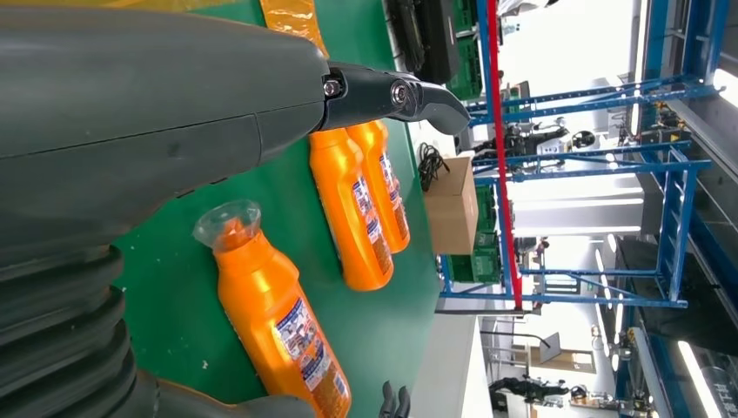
1. please estimate depth for the point at (269,308)
[centimetres]
37.5cm
2. Need depth of the point at (191,236) from the camera. [centimetres]
37.1cm
3. How long would a straight line from the point at (132,304) to the point at (191,236) be? [centimetres]
8.1cm
4. what is distance of the point at (132,304) to the camera
[centimetres]
31.5cm
